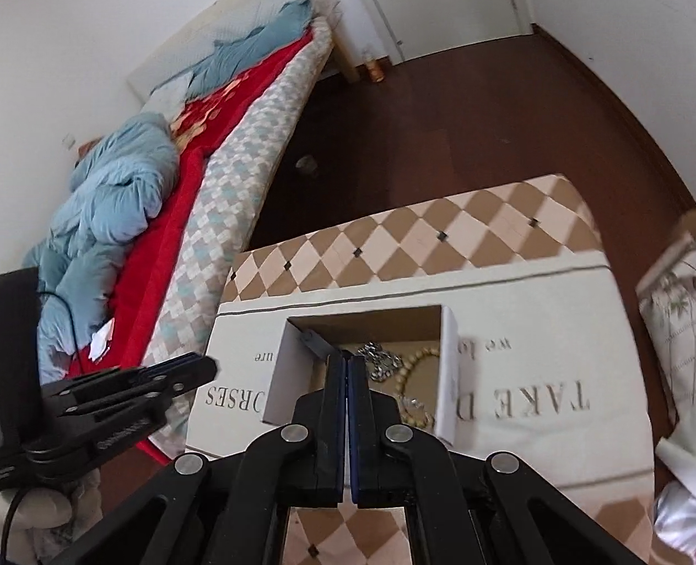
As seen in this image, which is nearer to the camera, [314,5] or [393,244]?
[393,244]

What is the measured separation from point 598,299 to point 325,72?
2.186 metres

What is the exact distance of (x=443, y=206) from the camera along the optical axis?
1.477 feet

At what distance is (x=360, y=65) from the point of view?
1.838 meters

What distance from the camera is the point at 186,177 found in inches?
31.05

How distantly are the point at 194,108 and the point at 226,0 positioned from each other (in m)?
0.749

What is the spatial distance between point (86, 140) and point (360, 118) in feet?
5.887

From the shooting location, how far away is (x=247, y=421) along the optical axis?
405mm

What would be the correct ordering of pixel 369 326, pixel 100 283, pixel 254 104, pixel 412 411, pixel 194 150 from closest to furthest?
1. pixel 412 411
2. pixel 369 326
3. pixel 100 283
4. pixel 194 150
5. pixel 254 104

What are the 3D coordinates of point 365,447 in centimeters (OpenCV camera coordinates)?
(0.4, 4.1, 7.8)

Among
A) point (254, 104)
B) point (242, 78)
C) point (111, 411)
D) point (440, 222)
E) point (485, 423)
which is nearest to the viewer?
point (111, 411)

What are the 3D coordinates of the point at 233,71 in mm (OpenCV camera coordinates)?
(-605, -1122, 1482)

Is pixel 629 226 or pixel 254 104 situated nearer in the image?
pixel 629 226

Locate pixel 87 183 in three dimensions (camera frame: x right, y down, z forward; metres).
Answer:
(-0.819, -0.309, 0.807)

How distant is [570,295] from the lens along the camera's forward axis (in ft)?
1.010

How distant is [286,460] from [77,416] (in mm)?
142

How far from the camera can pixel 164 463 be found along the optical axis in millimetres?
529

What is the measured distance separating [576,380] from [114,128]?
2.710 m

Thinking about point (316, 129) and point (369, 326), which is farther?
point (316, 129)

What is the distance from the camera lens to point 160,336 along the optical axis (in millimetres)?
552

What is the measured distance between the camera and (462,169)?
1.093m

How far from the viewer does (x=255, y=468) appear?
0.065 metres

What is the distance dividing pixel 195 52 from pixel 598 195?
7.585 ft
